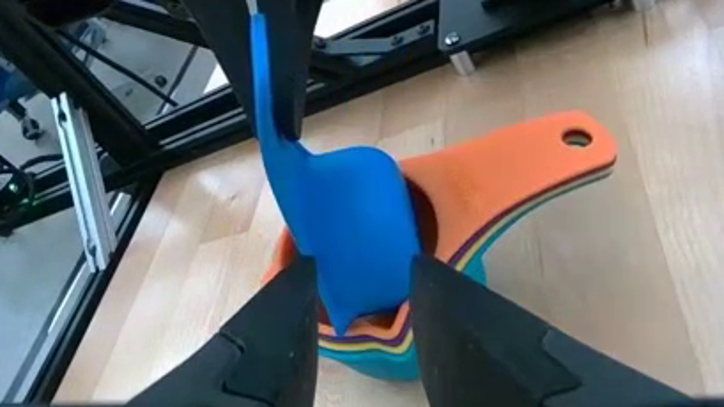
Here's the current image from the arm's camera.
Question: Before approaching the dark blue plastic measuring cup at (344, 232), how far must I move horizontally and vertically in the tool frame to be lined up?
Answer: It's 0.2 cm to the left and 2.2 cm down.

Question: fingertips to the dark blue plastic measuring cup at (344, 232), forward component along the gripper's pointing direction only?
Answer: Around 6.9 cm to go.

